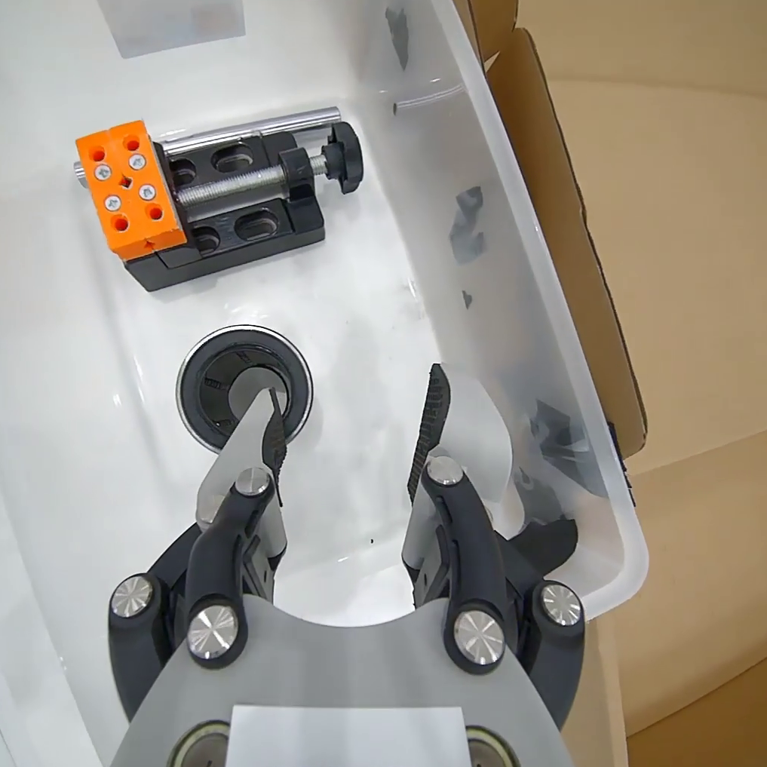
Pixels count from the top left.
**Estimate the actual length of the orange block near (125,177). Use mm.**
about 59 mm

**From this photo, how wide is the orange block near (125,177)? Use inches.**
about 1.3 in

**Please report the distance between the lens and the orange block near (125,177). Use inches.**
about 6.3 in

